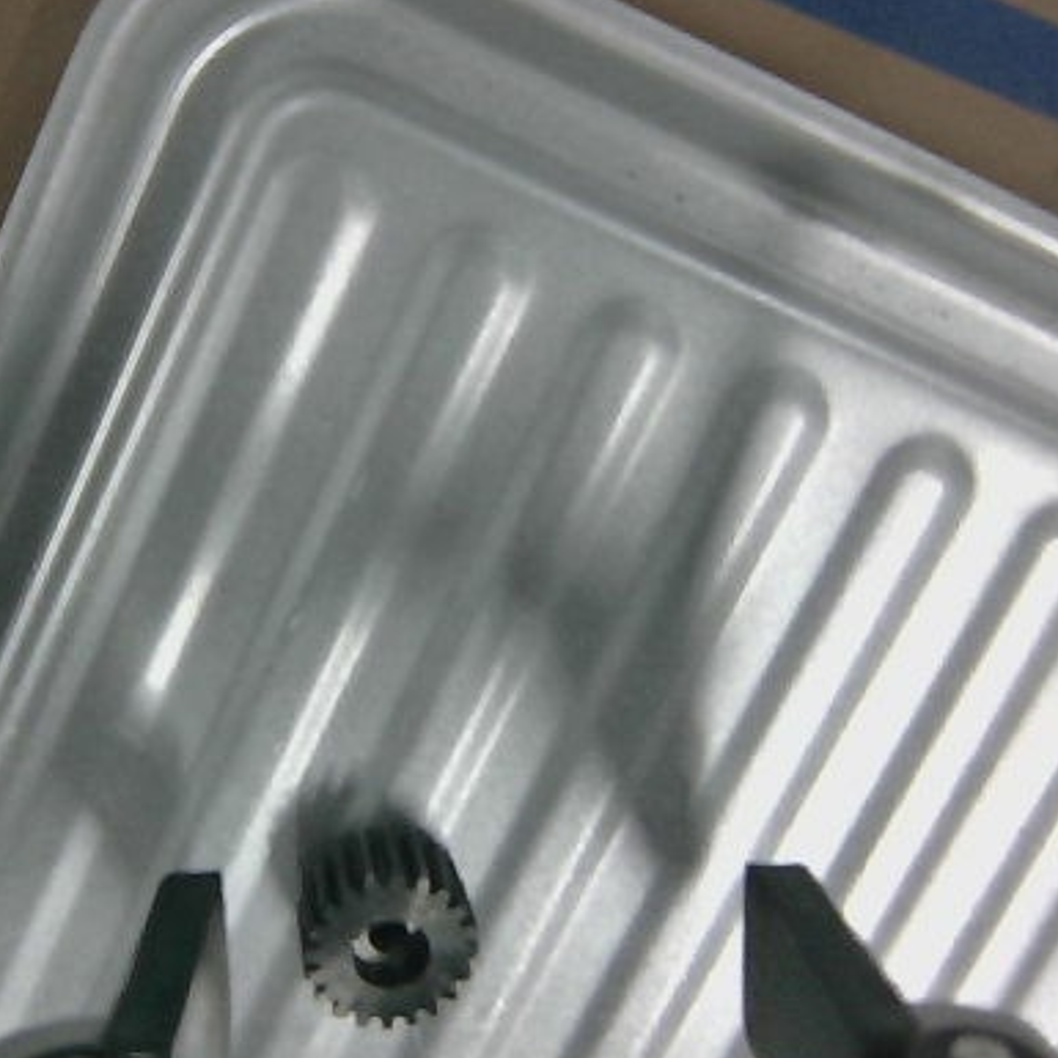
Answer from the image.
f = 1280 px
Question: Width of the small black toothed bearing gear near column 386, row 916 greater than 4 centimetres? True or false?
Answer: False

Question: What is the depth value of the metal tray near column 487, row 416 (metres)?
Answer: 0.15 metres

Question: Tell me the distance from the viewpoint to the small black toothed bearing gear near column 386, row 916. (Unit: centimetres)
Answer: 15 centimetres

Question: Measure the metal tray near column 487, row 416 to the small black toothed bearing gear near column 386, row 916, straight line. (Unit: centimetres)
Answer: 6 centimetres

